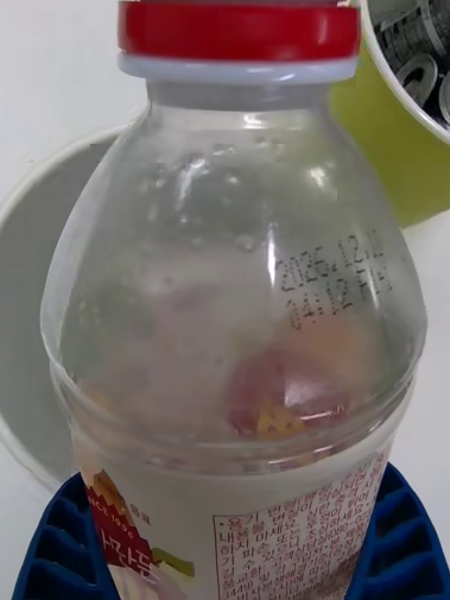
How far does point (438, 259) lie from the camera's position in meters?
0.509

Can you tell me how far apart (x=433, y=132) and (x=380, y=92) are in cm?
4.1

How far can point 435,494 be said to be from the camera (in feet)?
1.524

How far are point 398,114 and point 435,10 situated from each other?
146 mm

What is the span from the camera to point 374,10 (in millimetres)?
383

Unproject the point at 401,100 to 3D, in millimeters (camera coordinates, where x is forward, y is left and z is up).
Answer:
(271, -103, 116)

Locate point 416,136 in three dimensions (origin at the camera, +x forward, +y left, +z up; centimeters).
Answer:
(28.5, -11.7, 10.0)

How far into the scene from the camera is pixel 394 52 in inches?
15.24

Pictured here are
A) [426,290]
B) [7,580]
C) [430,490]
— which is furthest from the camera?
[426,290]

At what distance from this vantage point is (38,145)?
1.503ft

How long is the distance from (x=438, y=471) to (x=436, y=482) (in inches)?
0.48

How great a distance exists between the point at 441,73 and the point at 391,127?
115 mm

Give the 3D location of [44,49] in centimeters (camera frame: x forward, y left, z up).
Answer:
(47.5, 17.9, 24.8)

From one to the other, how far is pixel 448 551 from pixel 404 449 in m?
0.112

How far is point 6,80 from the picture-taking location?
46.4 centimetres

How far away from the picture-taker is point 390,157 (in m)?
0.323

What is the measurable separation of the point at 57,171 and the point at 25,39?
1.043ft

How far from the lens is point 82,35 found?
483mm

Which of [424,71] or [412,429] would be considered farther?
[412,429]

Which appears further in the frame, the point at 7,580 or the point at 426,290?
the point at 426,290

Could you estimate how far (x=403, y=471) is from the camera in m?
0.463

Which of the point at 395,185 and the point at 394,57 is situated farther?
the point at 394,57

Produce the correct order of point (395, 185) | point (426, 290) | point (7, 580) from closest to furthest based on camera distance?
point (395, 185) → point (7, 580) → point (426, 290)
